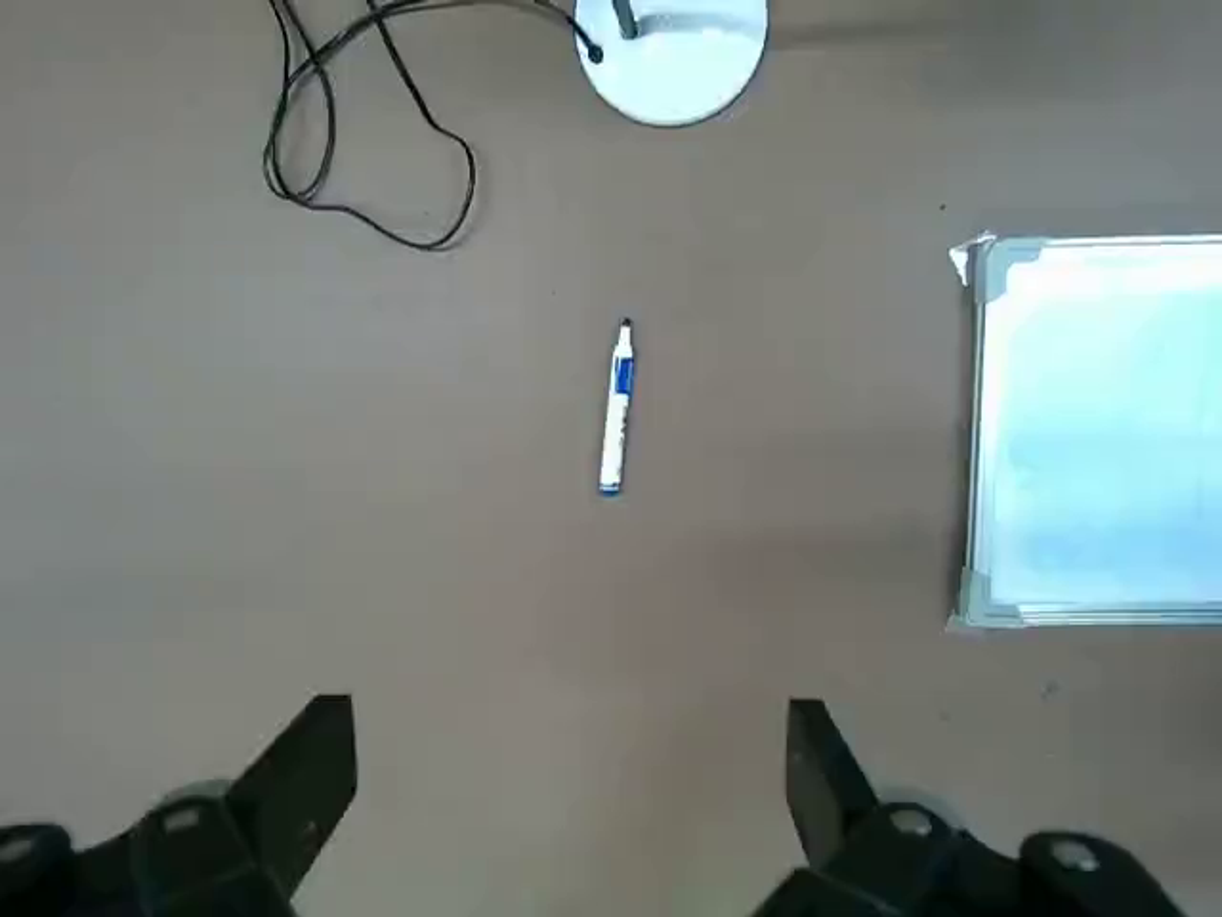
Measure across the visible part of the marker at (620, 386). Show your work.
Physical size ≈ 13.7 cm
Endpoints: (609, 496), (627, 319)
Size in pixels = √((627 − 609)² + (496 − 319)²) = 178 px
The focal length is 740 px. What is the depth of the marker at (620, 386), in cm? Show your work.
Distance from the camera = focal length × physical size / size in pixels = 740 × 13.7 / 178 = 57.0 cm
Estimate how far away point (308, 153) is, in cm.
56.8
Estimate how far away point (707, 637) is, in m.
0.603
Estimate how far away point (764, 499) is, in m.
0.587
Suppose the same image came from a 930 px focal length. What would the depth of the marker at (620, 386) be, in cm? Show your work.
Distance from the camera = focal length × physical size / size in pixels = 930 × 13.7 / 178 = 71.6 cm
